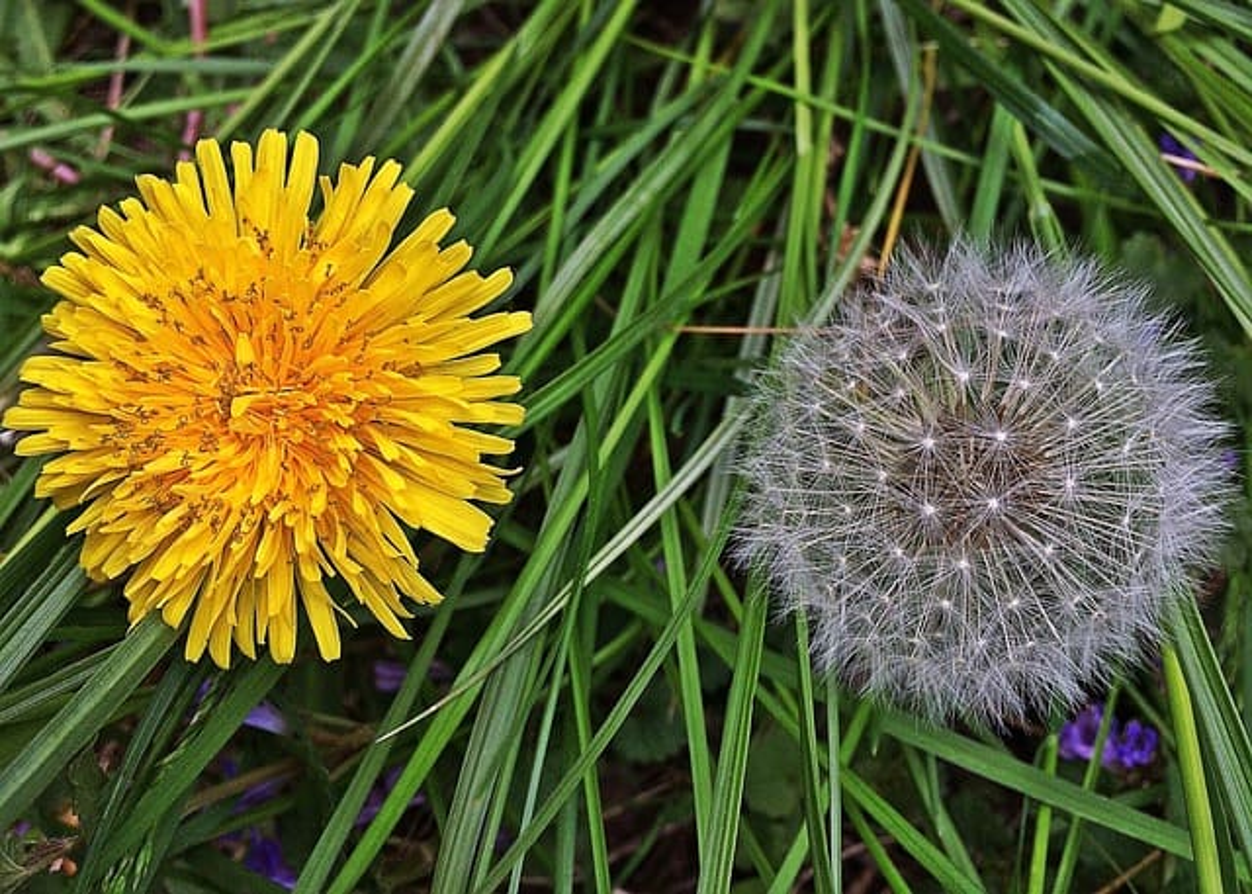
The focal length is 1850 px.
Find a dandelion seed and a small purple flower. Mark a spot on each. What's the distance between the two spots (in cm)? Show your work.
Dandelion seed: at (1002, 482), depth ≈ 16.6 cm
Small purple flower: at (1116, 746), depth ≈ 19.1 cm
Difference across the image ≈ 3.3 cm
Depth difference = 19.1 - 16.6 = 2.5 cm
Total distance = sqrt(difference across the image^2 + depth difference^2) = sqrt(3.3^2 + 2.5^2) = 4.1 cm
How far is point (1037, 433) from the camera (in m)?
0.167
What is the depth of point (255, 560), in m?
0.160
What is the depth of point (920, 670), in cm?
17.1
